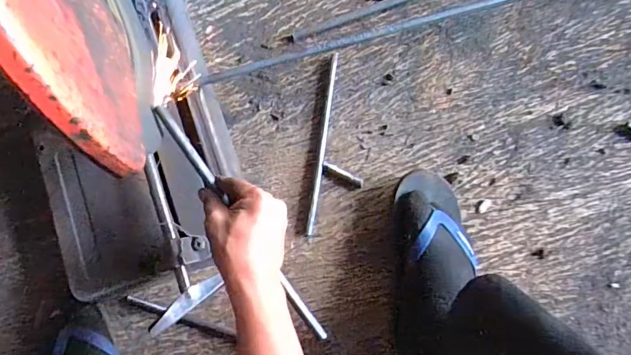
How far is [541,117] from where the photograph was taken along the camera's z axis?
0.628m

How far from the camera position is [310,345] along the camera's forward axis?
595mm

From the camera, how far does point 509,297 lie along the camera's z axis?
1.266ft

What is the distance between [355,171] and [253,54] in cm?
24.4

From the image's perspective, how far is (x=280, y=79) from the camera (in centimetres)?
64.4

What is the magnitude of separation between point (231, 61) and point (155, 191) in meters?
0.252

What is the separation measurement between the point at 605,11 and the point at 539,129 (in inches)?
7.98

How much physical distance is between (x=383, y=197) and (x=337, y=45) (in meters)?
0.226

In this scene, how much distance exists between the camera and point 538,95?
2.084 feet

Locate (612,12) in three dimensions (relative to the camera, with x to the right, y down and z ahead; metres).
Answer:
(0.432, -0.241, 0.644)

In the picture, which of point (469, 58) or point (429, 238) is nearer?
point (429, 238)

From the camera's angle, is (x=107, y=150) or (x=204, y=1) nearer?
(x=107, y=150)

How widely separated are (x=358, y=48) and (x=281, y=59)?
147 millimetres

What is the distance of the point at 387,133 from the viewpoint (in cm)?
63.2

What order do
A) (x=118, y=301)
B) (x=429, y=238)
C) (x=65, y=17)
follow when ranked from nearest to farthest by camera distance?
(x=65, y=17)
(x=429, y=238)
(x=118, y=301)

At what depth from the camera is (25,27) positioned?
0.215 meters

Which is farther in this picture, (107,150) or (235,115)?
(235,115)

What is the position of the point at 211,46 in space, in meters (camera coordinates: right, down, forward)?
(-0.166, -0.209, 0.659)

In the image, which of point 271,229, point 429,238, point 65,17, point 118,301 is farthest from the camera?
point 118,301

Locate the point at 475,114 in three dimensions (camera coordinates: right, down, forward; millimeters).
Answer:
(232, -92, 632)

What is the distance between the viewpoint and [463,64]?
2.111 feet

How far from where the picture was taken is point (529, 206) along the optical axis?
0.616m

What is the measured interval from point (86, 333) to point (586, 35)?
32.58 inches
